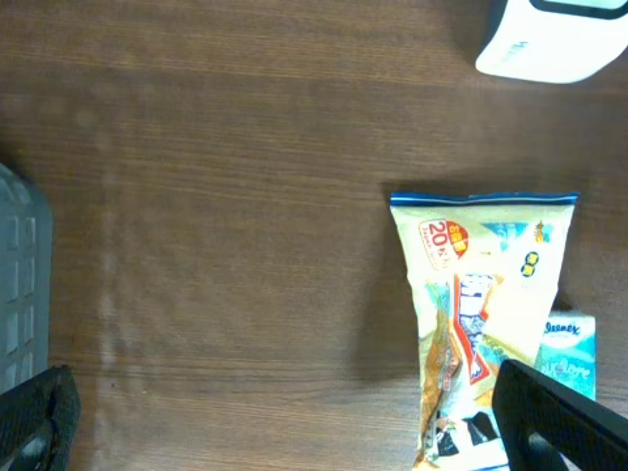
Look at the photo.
What depth does the camera see pixel [93, 165] at? Use mm. Roughly is fine. Answer in JSON.
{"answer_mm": 360}
depth from camera for pixel [147, 319]
Use mm. Roughly is fine. Answer in JSON.
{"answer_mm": 365}
What's the camera depth reading for pixel [130, 157]? Use mm. Roughly is fine. Answer in JSON.
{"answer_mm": 360}
Find the distance between pixel [607, 270] and the camera. Use mm. Roughly is fine. Answer in JSON.
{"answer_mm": 370}
From this vantage point, how far off is pixel [495, 110]? Use mm. Roughly is fine. Answer in JSON.
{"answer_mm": 363}
Where along the depth axis is pixel [428, 259], counting from the camera? Use mm. Roughly is fine. Answer in JSON.
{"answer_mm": 337}
